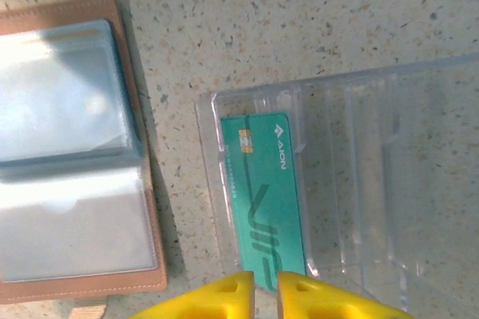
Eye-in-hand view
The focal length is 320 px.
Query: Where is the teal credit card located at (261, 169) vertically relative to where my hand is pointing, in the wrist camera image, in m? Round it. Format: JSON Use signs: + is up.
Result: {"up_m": 0.01}
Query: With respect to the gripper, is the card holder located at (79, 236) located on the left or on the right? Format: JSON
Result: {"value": "left"}
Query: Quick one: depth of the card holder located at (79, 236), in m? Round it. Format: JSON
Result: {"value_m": 0.18}
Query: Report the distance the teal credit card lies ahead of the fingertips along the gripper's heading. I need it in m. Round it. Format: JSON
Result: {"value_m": 0.06}
